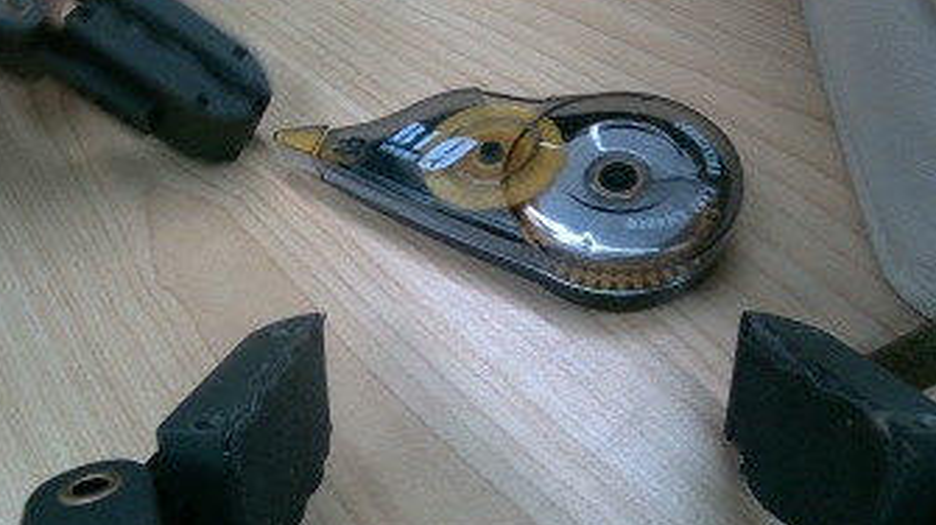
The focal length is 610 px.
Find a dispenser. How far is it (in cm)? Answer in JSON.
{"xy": [546, 191], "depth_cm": 12.2}
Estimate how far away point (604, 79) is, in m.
0.157
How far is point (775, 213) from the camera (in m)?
0.130
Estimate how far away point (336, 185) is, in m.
0.139
